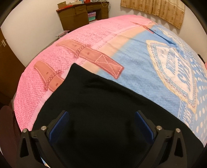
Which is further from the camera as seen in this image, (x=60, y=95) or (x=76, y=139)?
(x=60, y=95)

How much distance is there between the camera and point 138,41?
24.5 centimetres

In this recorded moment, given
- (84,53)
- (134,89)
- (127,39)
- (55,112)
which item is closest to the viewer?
(55,112)

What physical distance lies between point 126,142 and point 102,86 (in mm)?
121

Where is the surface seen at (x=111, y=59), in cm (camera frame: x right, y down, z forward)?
(2.6, -7.8, 20.2)

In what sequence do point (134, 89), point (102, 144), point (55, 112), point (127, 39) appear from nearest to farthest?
point (102, 144) → point (55, 112) → point (134, 89) → point (127, 39)

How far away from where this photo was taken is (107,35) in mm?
240

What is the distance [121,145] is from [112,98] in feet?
0.308

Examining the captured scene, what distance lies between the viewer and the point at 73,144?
0.118 m

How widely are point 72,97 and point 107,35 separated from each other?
239mm

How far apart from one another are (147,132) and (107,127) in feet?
0.262

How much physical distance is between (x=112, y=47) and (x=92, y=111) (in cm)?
19.4

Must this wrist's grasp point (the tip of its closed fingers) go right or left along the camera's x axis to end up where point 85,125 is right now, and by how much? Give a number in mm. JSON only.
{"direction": "left", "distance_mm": 30}

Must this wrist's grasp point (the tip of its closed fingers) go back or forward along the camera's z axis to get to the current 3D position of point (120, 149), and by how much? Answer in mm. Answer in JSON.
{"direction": "back", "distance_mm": 20}

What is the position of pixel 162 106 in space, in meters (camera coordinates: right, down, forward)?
(0.154, 0.046, 0.150)

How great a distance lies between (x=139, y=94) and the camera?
15.4 cm

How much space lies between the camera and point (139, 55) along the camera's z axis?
0.702 ft

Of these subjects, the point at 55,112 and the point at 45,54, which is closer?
the point at 55,112

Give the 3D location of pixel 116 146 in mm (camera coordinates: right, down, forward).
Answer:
(28, 107, 113)

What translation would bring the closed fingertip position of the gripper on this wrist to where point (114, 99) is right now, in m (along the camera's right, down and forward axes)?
(0.026, -0.013, 0.022)

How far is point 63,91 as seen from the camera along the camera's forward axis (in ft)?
0.523

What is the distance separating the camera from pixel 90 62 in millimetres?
196

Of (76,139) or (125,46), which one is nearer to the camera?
(76,139)

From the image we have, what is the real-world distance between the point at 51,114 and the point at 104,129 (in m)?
0.117

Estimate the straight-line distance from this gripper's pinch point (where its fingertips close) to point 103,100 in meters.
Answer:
0.025

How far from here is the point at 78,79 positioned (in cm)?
16.5

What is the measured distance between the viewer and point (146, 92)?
6.61 inches
